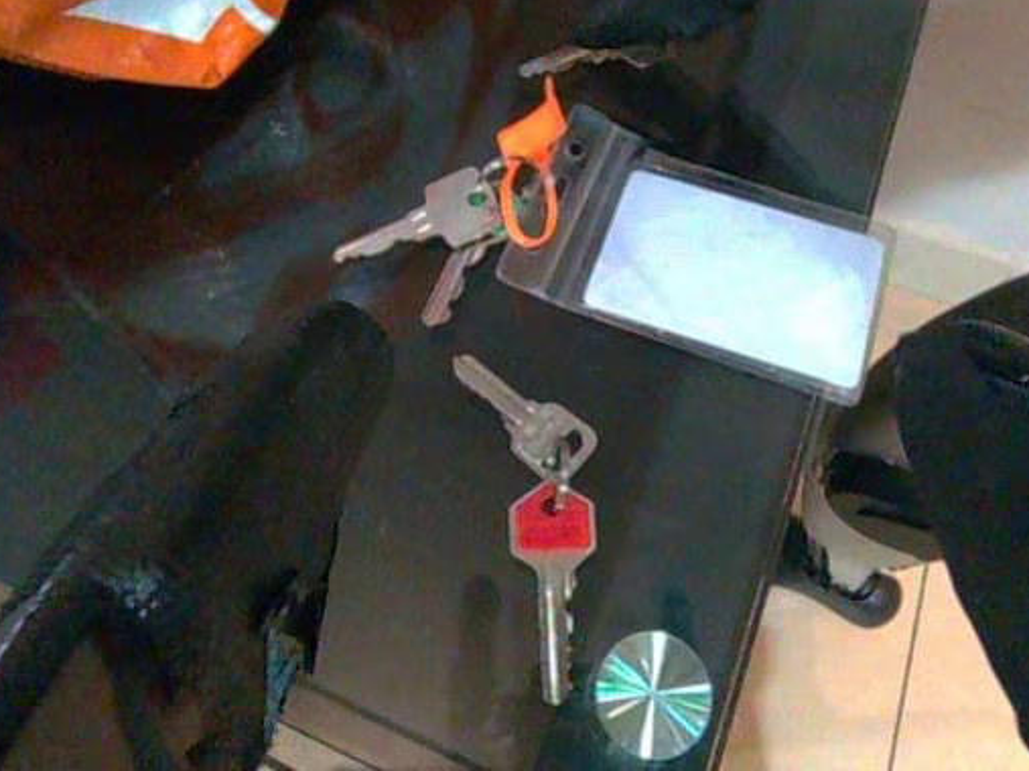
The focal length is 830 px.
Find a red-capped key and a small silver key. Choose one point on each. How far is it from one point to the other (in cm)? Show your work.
Red-capped key: pixel (553, 538), depth ~ 21.4 cm
Small silver key: pixel (553, 441), depth ~ 22.6 cm
Gap across the image ~ 2.3 cm
Depth gap = 22.6 - 21.4 = 1.2 cm
Total distance = sqrt(gap across the image**2 + depth gap**2) = sqrt(2.3**2 + 1.2**2) = 2.6 cm
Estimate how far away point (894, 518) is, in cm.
47.3
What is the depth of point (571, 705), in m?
0.21
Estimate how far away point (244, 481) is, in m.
0.07
